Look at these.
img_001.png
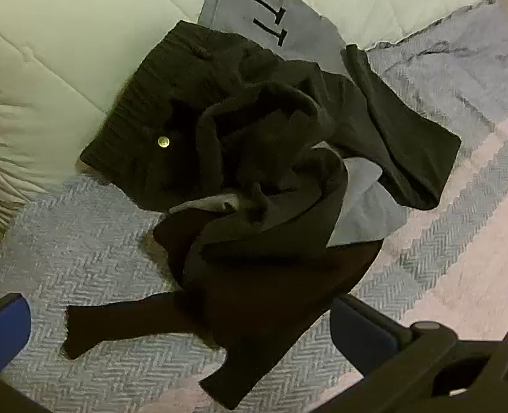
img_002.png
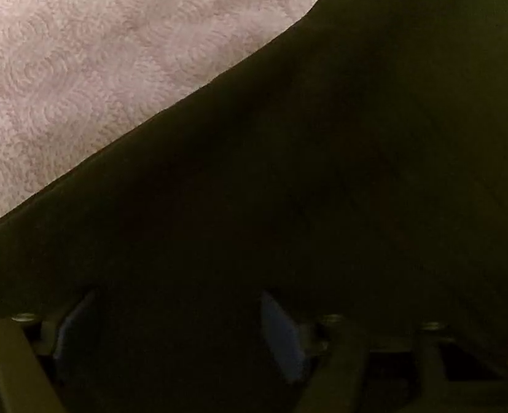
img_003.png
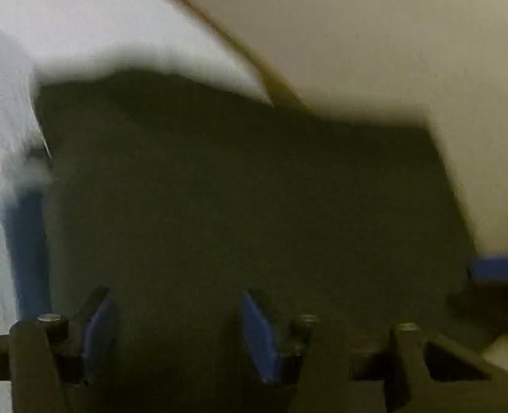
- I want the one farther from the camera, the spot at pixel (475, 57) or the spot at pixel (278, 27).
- the spot at pixel (278, 27)
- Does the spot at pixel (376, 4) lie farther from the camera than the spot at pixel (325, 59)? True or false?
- false
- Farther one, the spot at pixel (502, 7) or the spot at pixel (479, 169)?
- the spot at pixel (479, 169)
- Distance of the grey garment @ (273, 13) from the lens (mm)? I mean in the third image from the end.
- 601 millimeters
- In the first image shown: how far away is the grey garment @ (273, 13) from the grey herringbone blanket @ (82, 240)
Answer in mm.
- 397 millimeters
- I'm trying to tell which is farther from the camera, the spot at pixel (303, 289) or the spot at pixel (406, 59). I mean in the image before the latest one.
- the spot at pixel (406, 59)
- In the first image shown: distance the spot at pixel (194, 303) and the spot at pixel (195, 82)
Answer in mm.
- 235 millimeters
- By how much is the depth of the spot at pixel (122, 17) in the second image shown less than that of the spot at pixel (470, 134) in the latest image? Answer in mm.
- 968 millimeters
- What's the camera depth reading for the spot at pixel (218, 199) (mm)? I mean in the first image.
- 470 millimeters
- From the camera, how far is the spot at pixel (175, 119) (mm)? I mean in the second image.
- 152 millimeters
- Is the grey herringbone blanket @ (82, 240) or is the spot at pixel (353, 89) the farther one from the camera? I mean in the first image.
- the spot at pixel (353, 89)
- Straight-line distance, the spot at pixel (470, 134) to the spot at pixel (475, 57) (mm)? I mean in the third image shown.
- 213 millimeters
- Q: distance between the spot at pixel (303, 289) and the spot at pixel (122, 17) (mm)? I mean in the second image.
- 131 millimeters
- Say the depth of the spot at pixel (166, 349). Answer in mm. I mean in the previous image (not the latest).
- 137 millimeters
